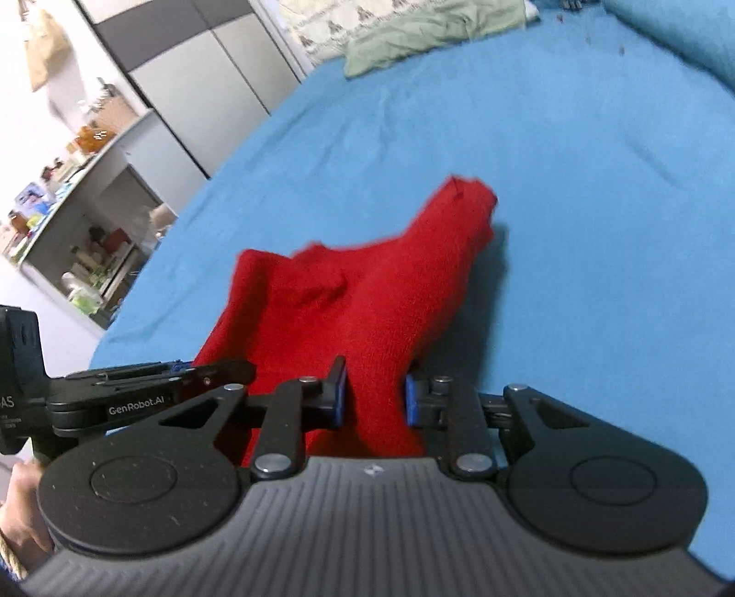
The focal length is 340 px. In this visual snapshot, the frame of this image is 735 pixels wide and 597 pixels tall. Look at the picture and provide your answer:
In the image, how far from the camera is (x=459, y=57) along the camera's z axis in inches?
27.97

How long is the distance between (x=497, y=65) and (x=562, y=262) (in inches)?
24.04

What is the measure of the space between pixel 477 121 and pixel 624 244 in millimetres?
322

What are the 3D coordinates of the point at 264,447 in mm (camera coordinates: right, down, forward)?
(-23, 32, 63)

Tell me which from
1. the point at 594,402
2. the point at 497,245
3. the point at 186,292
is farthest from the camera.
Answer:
the point at 186,292

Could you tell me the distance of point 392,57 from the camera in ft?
2.723

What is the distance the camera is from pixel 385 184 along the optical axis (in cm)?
43.4

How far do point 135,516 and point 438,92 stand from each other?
750mm

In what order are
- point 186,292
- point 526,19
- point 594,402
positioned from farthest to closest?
point 526,19 > point 186,292 > point 594,402

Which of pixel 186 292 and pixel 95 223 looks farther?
pixel 95 223

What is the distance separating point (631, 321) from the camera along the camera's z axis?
0.178 metres

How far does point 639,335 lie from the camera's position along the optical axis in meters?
0.169

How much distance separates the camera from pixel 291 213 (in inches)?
19.85

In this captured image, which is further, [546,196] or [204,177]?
[204,177]

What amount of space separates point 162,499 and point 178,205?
0.998 meters

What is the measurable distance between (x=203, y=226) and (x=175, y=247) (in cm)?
7.8

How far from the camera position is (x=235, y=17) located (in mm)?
978

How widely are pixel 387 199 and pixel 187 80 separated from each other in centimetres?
97.2

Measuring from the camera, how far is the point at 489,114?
0.449 m

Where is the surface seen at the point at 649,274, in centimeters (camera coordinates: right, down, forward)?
(20.2, -1.4, 18.8)

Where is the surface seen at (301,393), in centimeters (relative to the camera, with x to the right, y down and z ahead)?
(-2.0, 2.7, 8.9)

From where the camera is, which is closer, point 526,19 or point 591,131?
point 591,131

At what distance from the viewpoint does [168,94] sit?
791 mm
